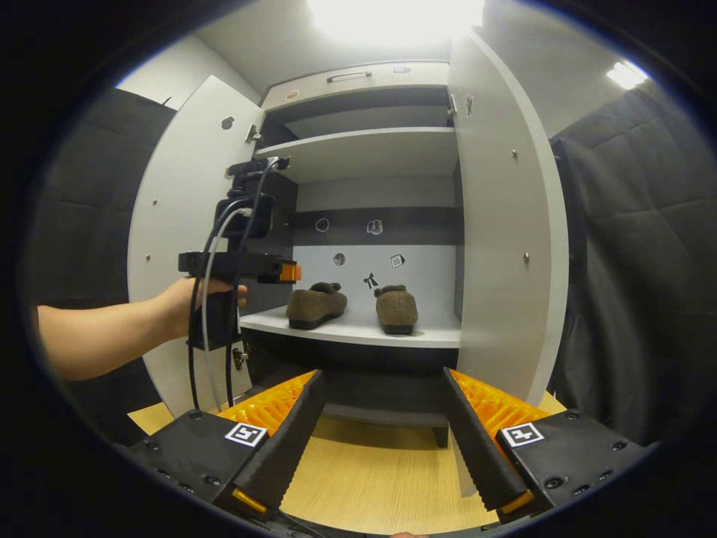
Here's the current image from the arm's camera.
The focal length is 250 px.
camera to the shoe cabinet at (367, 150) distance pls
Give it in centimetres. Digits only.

49.5

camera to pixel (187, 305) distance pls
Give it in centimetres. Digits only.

18.8

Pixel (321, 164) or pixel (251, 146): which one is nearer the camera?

pixel (251, 146)

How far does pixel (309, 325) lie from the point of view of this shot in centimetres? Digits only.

43.8

